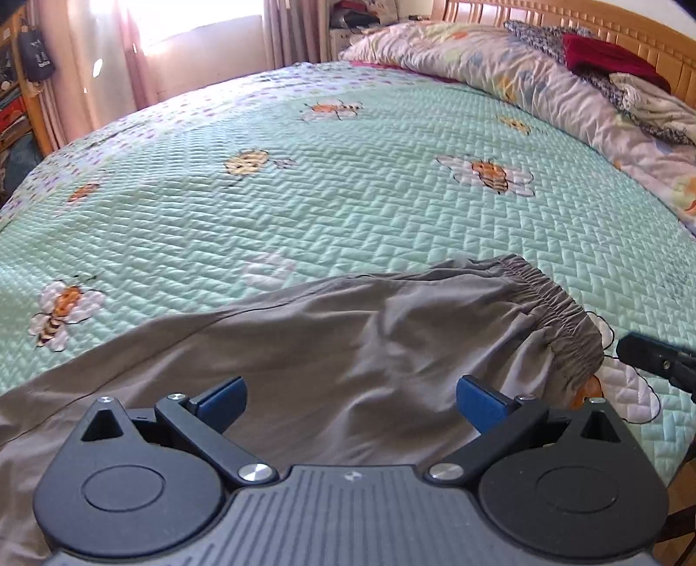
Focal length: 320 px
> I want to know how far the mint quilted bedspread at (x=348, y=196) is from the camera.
36.9 cm from the camera.
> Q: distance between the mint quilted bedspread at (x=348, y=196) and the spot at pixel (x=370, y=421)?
About 27.1 cm.
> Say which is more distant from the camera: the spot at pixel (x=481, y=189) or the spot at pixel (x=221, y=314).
The spot at pixel (x=481, y=189) is farther.
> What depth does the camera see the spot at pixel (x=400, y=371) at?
Close to 19.0 cm.
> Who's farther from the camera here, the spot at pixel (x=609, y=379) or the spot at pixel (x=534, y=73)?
Probably the spot at pixel (x=534, y=73).
